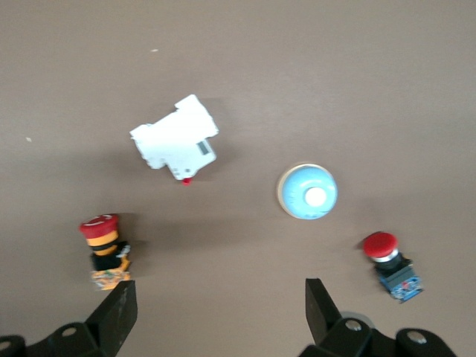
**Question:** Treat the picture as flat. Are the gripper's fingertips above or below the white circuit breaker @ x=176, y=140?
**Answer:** below

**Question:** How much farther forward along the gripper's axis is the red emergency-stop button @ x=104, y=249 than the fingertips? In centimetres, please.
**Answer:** ~14.0 cm

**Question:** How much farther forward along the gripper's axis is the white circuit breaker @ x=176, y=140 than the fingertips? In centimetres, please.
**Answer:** ~13.2 cm

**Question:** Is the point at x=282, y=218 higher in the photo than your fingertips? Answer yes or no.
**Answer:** yes

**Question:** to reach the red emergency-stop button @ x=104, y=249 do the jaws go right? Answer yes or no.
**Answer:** no

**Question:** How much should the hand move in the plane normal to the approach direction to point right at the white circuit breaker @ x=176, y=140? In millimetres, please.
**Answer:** 50 mm to the left, then 84 mm up

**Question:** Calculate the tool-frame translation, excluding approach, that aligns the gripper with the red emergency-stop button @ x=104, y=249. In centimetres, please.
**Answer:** 13.2 cm to the left, then 3.1 cm down

